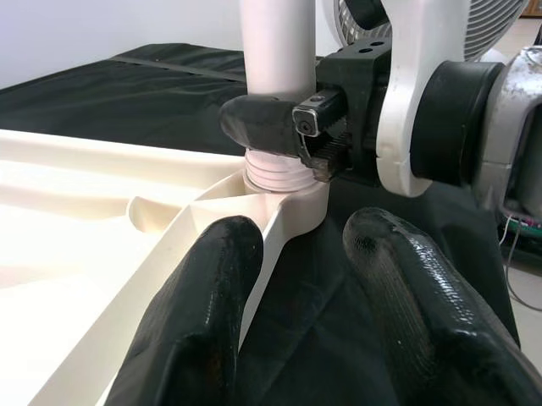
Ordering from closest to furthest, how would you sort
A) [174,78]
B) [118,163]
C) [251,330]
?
[251,330]
[118,163]
[174,78]

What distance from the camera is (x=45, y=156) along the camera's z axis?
0.908 feet

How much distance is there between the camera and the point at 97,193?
0.793 ft

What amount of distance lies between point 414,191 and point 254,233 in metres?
0.081

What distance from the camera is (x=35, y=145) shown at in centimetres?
27.5

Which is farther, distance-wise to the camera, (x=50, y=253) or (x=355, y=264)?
(x=50, y=253)

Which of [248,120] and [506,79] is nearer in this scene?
[506,79]

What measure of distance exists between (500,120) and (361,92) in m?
0.048

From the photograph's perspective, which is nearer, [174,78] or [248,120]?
[248,120]

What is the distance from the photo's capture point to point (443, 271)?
6.4cm

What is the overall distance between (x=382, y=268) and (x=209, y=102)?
1.246ft

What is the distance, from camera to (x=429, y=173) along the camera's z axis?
0.426 feet

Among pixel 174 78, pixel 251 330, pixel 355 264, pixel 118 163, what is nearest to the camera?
pixel 355 264

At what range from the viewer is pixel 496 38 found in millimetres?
431

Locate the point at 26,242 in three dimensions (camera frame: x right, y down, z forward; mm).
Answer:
(-162, 26, 224)

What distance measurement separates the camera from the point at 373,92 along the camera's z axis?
5.15 inches

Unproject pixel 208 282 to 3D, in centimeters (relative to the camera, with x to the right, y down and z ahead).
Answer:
(-1.3, 1.5, 6.6)

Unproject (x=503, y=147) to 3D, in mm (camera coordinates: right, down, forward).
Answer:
(71, -17, 108)

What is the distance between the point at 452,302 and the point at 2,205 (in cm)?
30.6

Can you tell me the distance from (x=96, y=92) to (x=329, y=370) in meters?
0.474

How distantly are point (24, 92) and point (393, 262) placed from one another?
1.957 ft

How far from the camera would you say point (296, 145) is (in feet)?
0.497

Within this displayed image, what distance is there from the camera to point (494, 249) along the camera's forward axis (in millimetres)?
212
